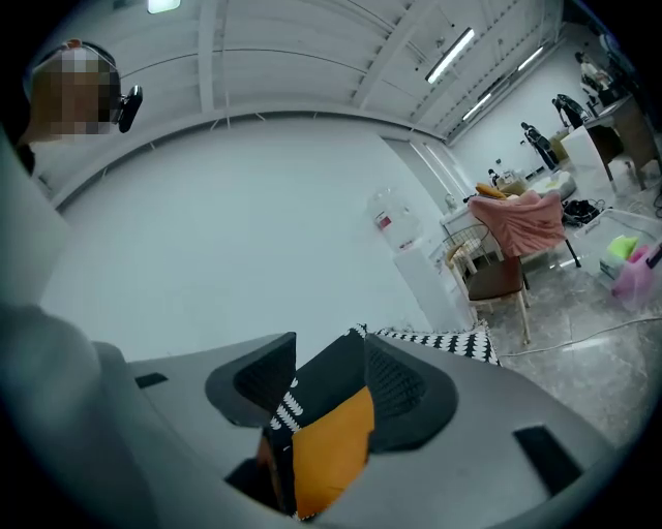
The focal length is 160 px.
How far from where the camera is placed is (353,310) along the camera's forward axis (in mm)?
902

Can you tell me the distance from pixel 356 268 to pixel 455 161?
5407 millimetres

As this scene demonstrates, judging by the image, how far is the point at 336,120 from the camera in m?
1.63

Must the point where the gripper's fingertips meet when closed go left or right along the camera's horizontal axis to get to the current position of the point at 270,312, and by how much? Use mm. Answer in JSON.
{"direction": "left", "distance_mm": 313}

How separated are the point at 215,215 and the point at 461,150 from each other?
632.5 cm

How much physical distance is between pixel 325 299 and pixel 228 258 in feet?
1.91

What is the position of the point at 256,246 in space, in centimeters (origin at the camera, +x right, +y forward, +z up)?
(-43.5, 82.3, 8.6)

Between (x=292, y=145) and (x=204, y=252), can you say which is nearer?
(x=204, y=252)

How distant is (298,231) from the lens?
94.5 cm

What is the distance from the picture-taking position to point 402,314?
1017mm

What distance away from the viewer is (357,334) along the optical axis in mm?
803

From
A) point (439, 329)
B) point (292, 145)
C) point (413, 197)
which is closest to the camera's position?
point (439, 329)

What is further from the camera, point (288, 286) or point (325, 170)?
point (325, 170)

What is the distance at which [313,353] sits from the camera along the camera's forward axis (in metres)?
0.74

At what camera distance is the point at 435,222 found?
62.62 inches

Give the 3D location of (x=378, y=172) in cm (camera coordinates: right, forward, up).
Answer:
(47.2, 148.3, 95.0)

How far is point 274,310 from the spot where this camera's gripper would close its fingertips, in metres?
0.74

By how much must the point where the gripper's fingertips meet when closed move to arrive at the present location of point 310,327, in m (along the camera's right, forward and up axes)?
(-0.113, 0.682, -0.295)

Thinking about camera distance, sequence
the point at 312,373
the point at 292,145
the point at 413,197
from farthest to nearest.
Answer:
1. the point at 413,197
2. the point at 292,145
3. the point at 312,373

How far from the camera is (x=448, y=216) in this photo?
1.54 meters

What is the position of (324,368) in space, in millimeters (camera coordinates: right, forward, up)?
(-45, 679, -526)

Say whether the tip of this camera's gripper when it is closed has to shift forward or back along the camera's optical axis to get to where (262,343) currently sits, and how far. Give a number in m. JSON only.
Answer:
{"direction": "back", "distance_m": 0.034}

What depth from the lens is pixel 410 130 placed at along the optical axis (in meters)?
2.58

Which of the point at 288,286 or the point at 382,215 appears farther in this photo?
the point at 382,215

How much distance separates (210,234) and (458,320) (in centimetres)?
164.6

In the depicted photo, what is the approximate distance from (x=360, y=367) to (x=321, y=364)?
0.663 ft

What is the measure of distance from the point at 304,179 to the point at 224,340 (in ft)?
3.81
